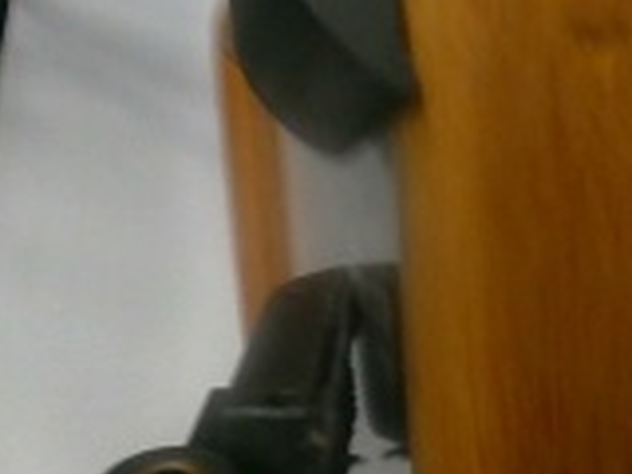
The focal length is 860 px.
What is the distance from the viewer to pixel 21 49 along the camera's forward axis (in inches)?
13.16

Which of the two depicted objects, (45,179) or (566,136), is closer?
(566,136)

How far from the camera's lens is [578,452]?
6.8 centimetres

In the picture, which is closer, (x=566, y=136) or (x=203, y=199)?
(x=566, y=136)

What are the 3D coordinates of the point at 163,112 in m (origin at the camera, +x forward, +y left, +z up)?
(0.314, 0.053, 0.043)

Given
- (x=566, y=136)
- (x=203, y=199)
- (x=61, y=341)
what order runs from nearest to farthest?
1. (x=566, y=136)
2. (x=61, y=341)
3. (x=203, y=199)

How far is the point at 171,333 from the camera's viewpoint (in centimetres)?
26.3

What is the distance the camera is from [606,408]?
0.222 feet

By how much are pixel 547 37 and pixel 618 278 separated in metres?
0.019

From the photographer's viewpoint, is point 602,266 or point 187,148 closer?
point 602,266

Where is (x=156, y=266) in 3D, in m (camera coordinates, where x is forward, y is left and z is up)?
(0.277, 0.050, -0.010)

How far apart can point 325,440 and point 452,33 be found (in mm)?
36

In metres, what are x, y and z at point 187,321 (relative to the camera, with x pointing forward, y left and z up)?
(0.265, 0.038, -0.026)

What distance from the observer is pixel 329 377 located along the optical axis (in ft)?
0.275

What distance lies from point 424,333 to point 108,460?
0.191 meters

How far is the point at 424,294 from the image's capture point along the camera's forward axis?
70 mm

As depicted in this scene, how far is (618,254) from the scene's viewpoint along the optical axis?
6.5 cm

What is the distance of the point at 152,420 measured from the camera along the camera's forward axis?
24.7cm

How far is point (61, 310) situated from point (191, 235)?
4.6 centimetres

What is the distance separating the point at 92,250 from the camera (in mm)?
282

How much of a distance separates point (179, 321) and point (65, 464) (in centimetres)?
5.3

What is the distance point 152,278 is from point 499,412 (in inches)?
8.55

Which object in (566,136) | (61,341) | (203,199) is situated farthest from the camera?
(203,199)
